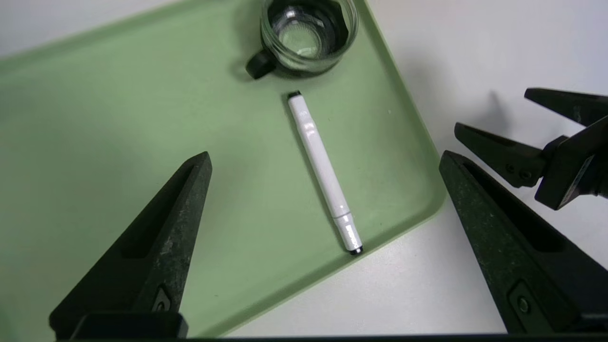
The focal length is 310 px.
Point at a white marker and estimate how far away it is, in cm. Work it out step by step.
Position in the image: (323, 171)
Opposite edges: (293, 93), (356, 254)
Size in the image = √((356 - 293)² + (254 - 93)²) = 173 px
Actual size ≈ 15.5 cm
Distance = focal length × actual size / size in the image = 310 × 15.5 / 173 = 27.8 cm
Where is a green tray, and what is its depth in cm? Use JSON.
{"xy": [95, 119], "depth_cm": 25.5}
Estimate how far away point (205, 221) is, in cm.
26.5
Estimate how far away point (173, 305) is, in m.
0.082
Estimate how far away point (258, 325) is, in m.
0.268
